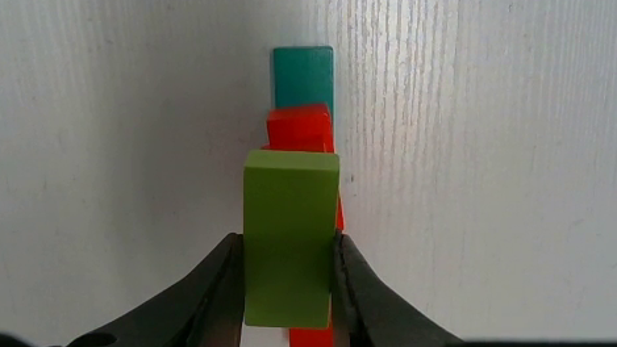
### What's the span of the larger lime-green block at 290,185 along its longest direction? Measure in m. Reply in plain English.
0.051 m end to end.

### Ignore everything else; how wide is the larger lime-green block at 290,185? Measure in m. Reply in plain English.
0.024 m wide.

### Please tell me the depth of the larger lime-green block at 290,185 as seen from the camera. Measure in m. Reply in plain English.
The depth is 0.132 m.

